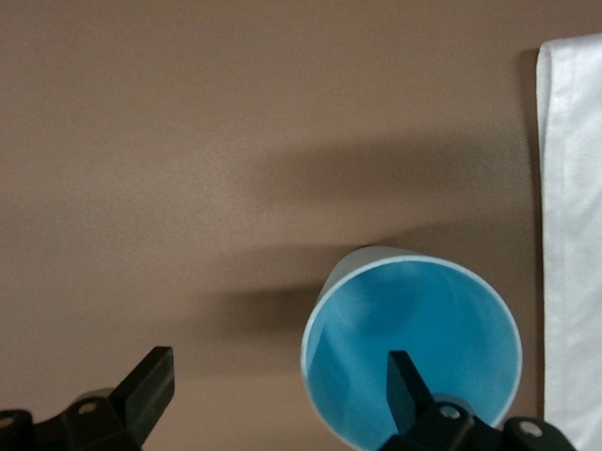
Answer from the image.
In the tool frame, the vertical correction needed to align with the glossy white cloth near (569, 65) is 0.144 m up.
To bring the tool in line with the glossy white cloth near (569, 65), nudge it right.
